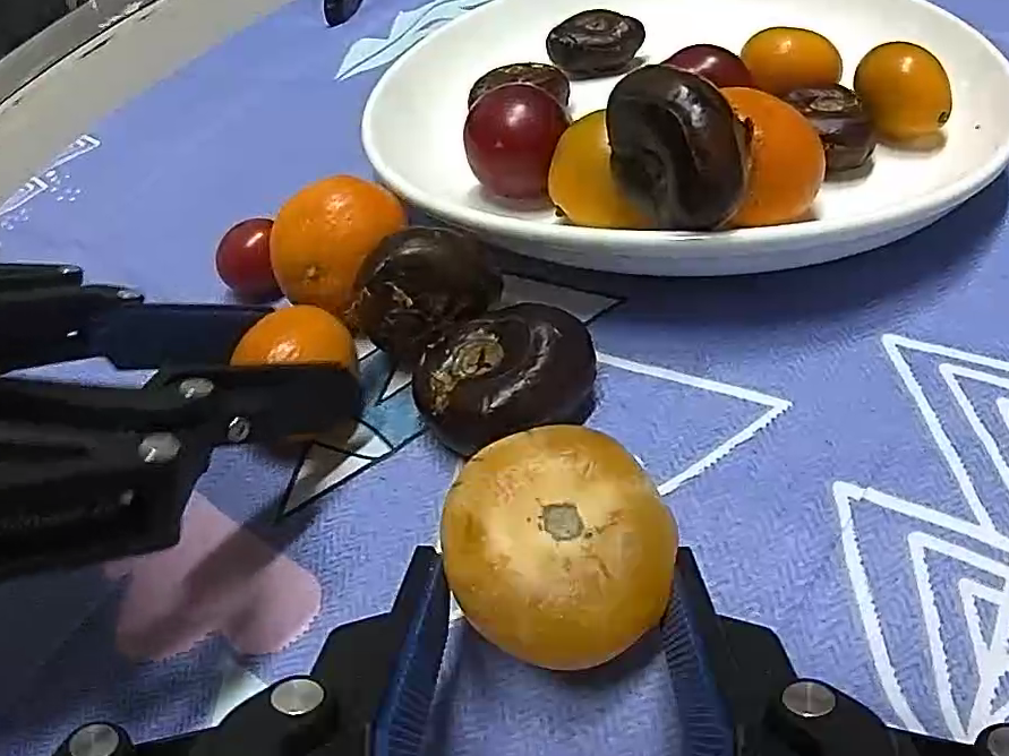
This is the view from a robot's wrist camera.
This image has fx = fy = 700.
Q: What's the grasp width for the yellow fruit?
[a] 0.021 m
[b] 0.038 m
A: [b] 0.038 m
